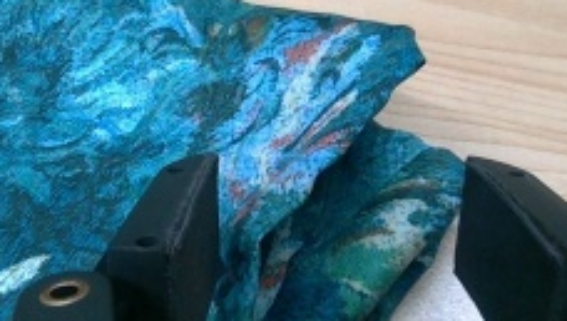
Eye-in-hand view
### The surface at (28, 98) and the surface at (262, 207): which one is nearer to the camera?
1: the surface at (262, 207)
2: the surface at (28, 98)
1

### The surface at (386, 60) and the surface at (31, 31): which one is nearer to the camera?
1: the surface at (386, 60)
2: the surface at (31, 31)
1

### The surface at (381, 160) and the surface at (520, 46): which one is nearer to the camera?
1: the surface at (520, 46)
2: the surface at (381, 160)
2

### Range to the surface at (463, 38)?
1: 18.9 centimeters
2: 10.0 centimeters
1

